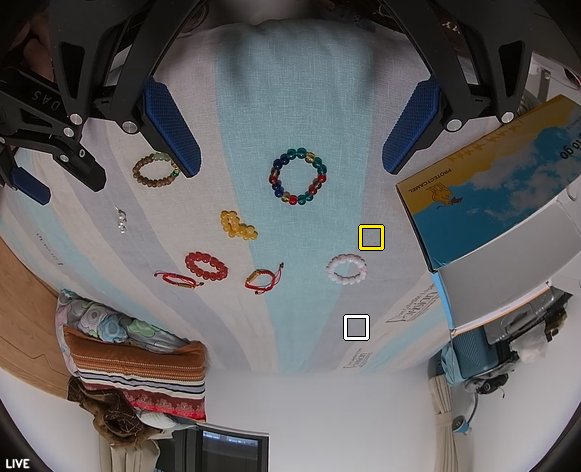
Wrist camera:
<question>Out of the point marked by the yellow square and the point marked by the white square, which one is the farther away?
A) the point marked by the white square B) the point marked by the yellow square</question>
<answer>A) the point marked by the white square</answer>
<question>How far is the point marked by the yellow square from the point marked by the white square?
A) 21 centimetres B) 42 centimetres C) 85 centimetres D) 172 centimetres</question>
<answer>B) 42 centimetres</answer>
